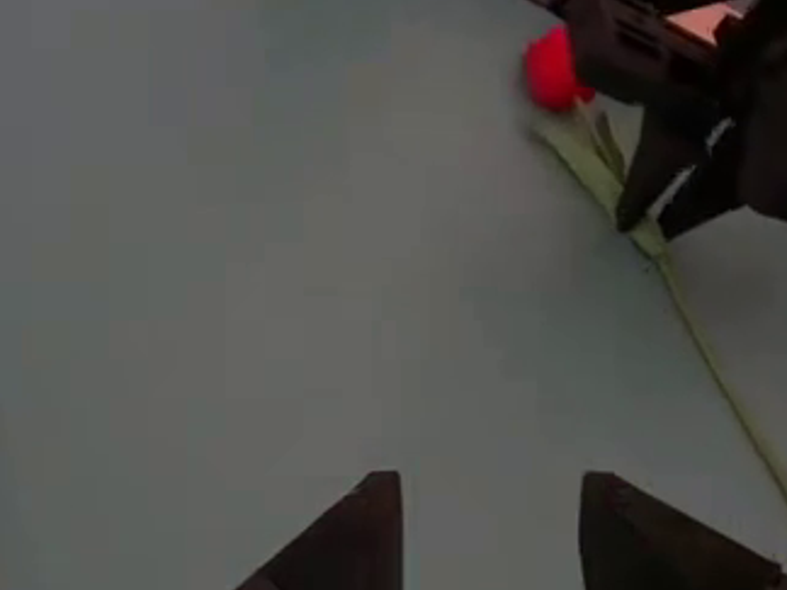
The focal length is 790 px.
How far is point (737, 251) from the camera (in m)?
0.43
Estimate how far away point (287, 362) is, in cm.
29.1
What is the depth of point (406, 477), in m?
0.28
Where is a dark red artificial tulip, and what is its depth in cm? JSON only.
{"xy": [547, 91], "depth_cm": 41.7}
